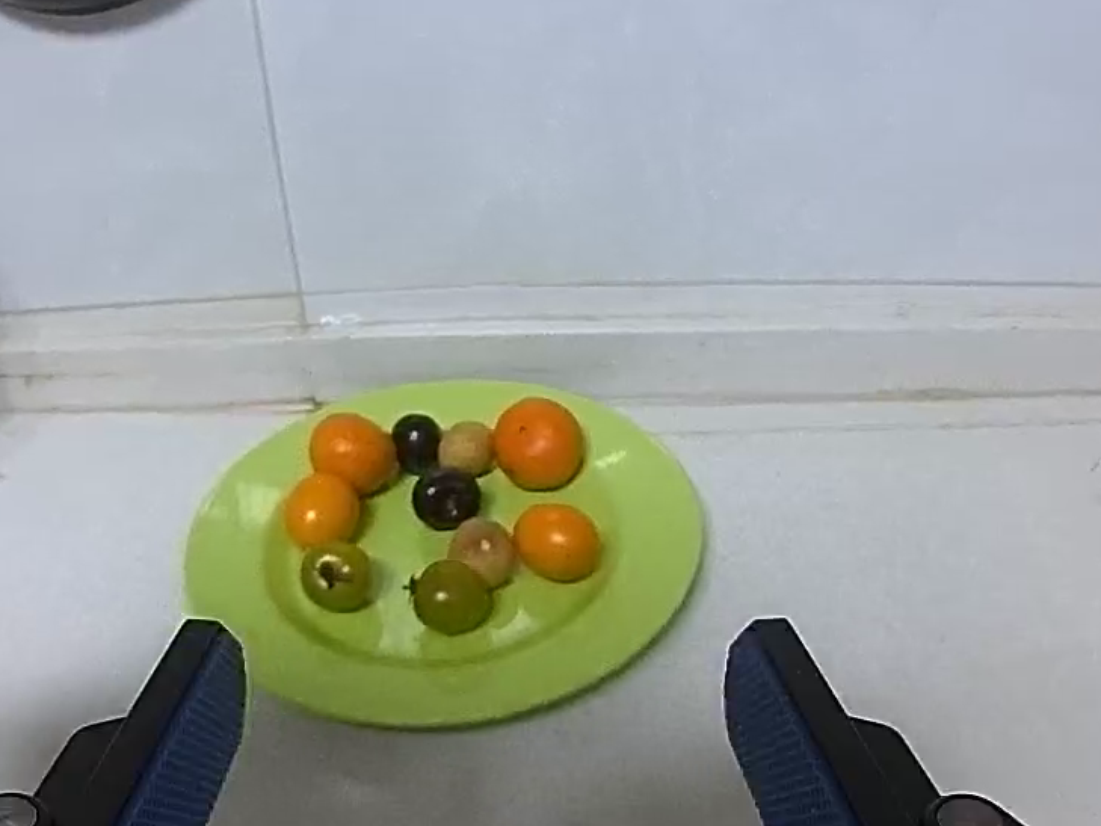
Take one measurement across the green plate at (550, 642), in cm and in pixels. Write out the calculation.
Actual size ≈ 21.5 cm
Edge pixels: (188, 554), (701, 554)
Size in pixels = 701 − 188 = 513 px
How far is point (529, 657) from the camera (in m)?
0.329
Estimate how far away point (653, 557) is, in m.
0.364
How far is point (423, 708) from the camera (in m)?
0.305
